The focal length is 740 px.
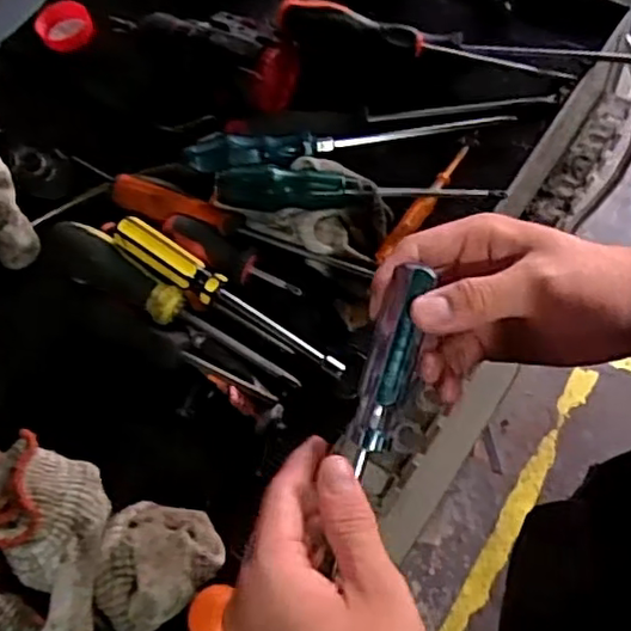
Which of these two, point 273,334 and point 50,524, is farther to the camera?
point 273,334

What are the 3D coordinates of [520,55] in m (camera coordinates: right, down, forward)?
(0.158, -0.200, 0.560)

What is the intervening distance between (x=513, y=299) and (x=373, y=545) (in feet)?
0.397

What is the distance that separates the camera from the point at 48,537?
1.352 ft

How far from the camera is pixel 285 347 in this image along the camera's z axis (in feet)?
1.611

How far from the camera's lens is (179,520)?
0.438m

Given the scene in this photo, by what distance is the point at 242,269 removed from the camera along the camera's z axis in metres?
0.512

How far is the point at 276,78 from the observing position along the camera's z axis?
1.806 feet

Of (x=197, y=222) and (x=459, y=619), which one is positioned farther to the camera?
(x=459, y=619)

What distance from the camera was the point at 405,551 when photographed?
4.376ft

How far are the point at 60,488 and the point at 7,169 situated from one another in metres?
0.291

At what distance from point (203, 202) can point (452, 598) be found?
3.370 feet

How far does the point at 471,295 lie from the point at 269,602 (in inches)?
5.93

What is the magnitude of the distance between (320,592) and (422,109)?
38.1 cm

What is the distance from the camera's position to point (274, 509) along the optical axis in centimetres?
31.5

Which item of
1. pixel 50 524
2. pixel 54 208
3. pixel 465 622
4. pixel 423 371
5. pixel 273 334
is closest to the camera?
pixel 423 371

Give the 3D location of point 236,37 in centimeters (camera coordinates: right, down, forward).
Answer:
(-6.0, -21.0, 55.5)

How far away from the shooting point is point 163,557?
1.376 ft

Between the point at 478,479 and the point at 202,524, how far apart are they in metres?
1.058

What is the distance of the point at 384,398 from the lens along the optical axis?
33.6 cm

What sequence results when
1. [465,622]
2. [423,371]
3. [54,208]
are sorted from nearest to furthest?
[423,371]
[54,208]
[465,622]

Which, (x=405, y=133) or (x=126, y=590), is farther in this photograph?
(x=405, y=133)

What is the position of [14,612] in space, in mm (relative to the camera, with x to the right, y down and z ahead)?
(-155, 153, 396)
